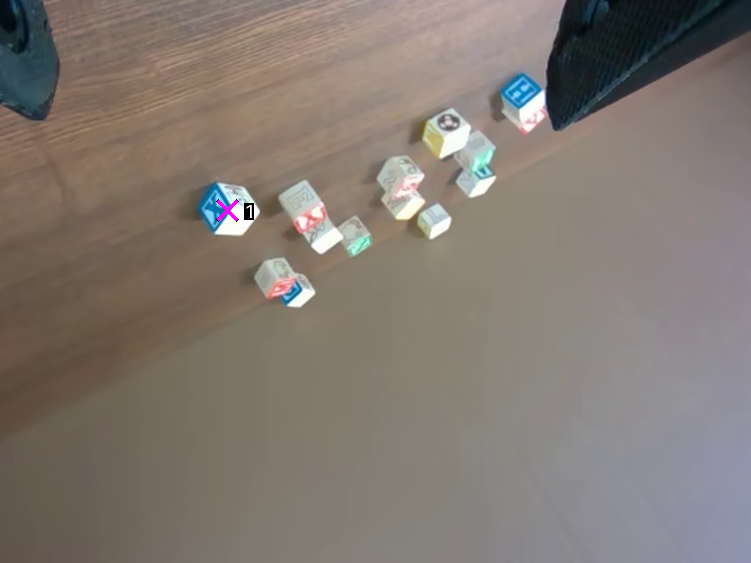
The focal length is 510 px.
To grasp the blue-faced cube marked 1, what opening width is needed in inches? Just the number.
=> 1.7
